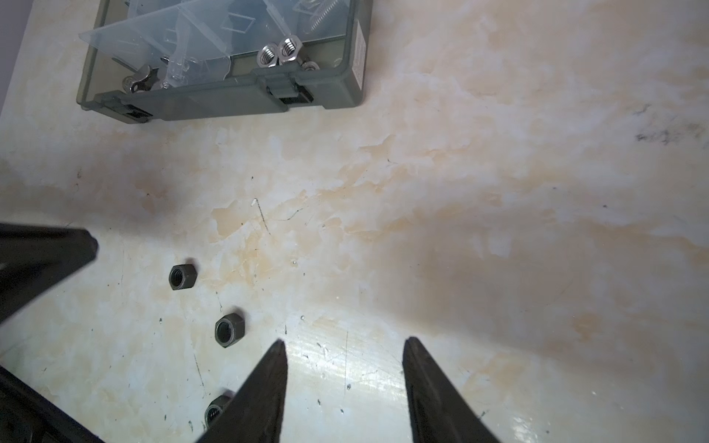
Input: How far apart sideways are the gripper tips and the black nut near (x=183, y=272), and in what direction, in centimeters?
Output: 14 to the left
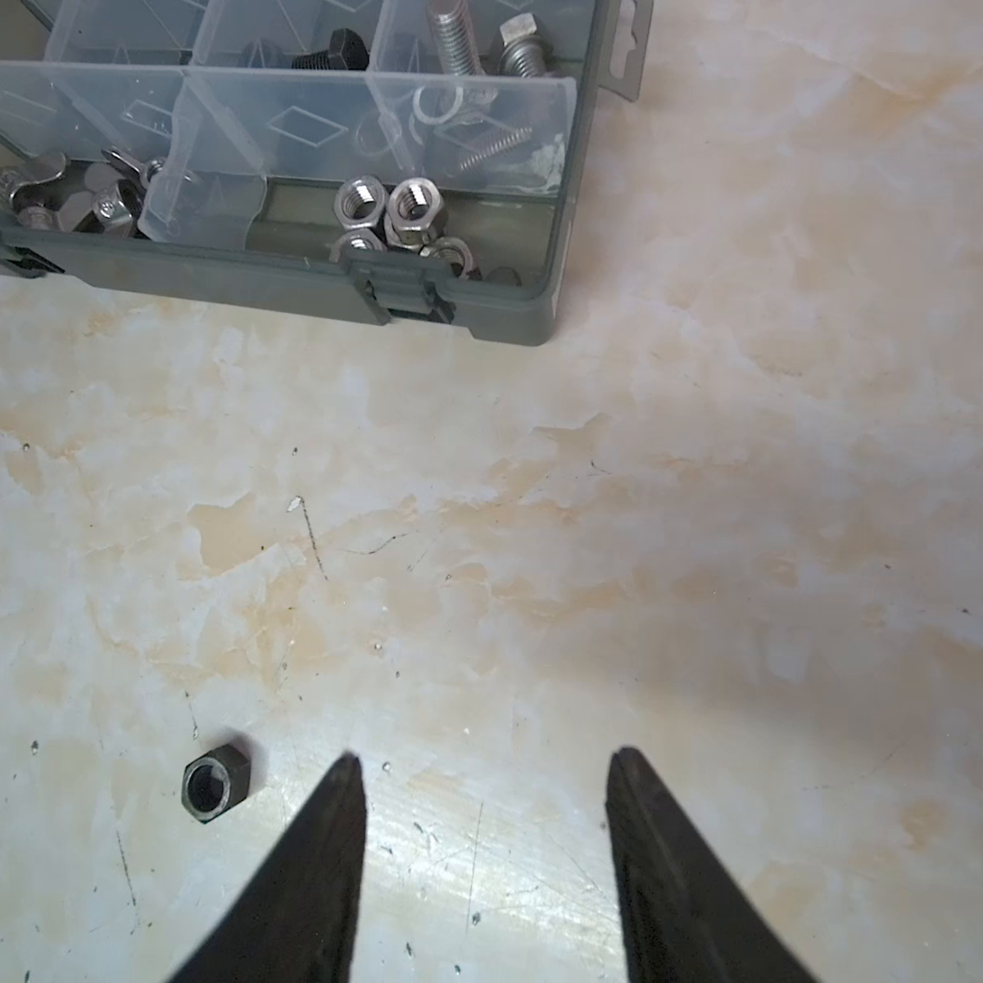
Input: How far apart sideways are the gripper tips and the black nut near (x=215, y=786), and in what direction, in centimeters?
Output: 10 to the left
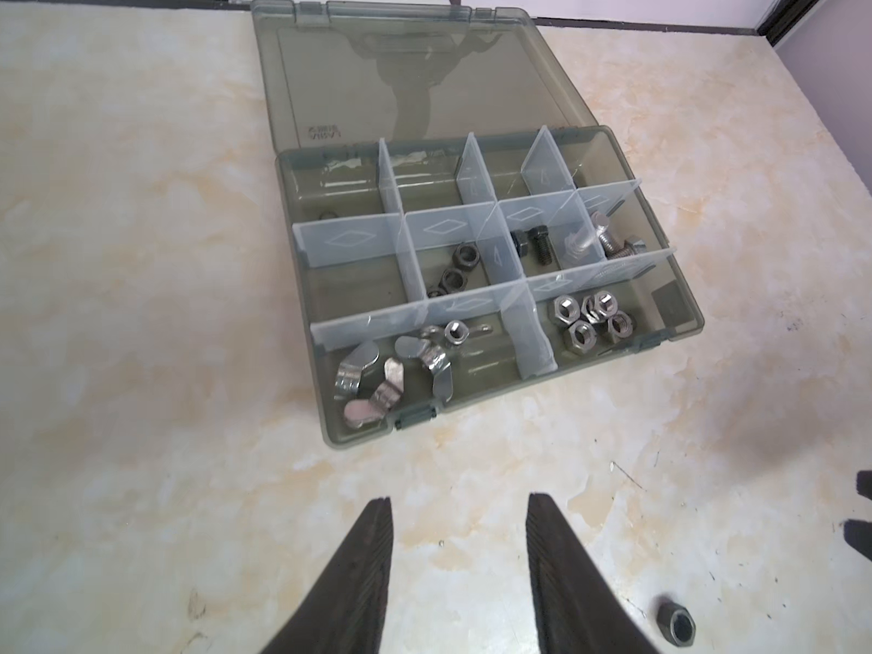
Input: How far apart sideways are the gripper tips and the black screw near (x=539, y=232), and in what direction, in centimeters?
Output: 8 to the right
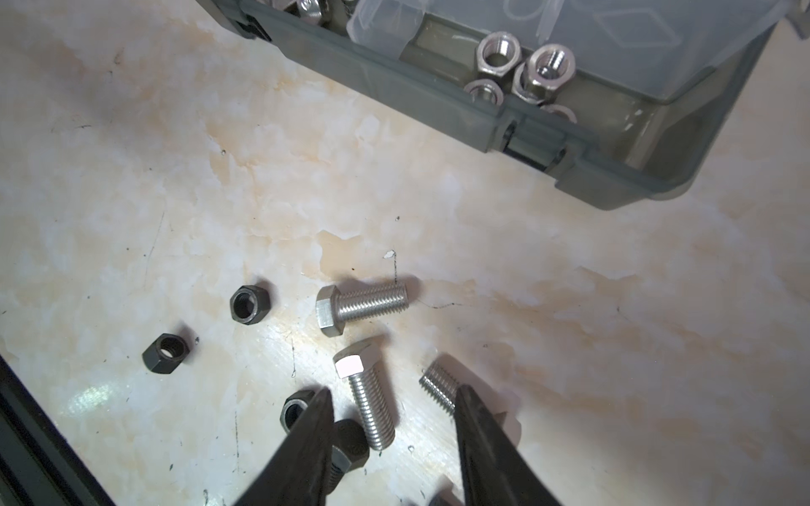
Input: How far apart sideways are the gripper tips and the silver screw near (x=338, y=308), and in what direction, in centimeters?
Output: 3 to the left
